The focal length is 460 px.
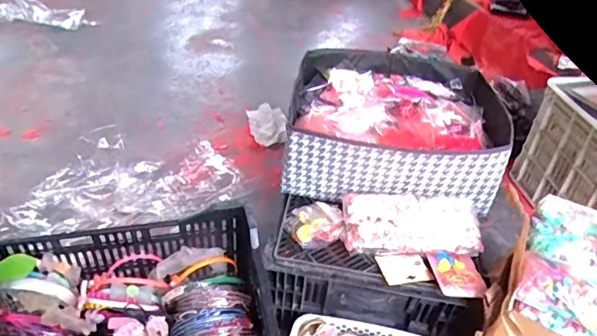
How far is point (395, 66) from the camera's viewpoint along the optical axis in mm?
1088

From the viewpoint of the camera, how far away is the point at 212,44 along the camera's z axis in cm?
183.7

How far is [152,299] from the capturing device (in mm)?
813

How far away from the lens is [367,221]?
2.564ft

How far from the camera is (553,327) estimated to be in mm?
663

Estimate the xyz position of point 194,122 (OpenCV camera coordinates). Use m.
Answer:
(-0.329, -0.143, 1.457)

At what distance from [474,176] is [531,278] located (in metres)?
0.21

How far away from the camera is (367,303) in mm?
825

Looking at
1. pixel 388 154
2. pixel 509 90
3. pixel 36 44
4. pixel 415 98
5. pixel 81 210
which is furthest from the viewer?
pixel 36 44

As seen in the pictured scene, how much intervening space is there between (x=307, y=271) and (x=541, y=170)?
757 millimetres

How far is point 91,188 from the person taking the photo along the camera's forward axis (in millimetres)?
1124

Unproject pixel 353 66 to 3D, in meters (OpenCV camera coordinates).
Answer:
(0.125, -0.234, 1.056)

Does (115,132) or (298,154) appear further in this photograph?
(115,132)

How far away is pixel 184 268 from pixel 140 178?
0.39 meters

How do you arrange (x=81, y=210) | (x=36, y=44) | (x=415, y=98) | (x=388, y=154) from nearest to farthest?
(x=388, y=154) → (x=415, y=98) → (x=81, y=210) → (x=36, y=44)

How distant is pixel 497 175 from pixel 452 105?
0.18 m

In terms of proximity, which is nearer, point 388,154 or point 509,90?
point 388,154

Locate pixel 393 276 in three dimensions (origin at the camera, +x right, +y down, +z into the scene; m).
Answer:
(0.162, 0.186, 0.786)

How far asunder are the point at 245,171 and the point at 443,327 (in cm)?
66.9

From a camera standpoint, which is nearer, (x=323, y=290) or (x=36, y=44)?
(x=323, y=290)

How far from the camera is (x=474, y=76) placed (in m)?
1.02

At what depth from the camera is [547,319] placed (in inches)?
26.22

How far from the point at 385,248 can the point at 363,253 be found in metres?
0.04
